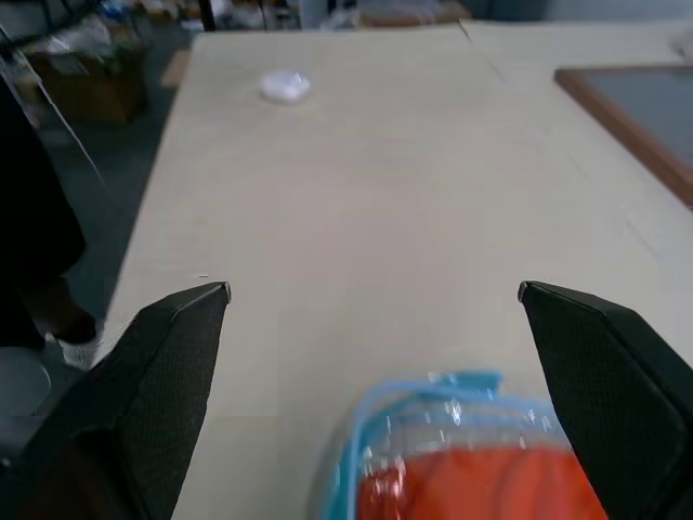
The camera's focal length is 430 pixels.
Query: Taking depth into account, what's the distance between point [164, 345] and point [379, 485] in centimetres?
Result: About 15.0 centimetres apart.
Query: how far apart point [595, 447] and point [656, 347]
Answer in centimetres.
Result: My estimate is 2.1 centimetres.
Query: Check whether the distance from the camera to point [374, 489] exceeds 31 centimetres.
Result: no
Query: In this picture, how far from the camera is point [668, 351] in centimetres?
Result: Roughly 6.6 centimetres.
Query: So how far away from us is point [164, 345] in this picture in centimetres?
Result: 6.8 centimetres or so.
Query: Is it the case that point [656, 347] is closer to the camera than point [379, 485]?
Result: yes
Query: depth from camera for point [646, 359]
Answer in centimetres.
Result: Its depth is about 6.5 centimetres.
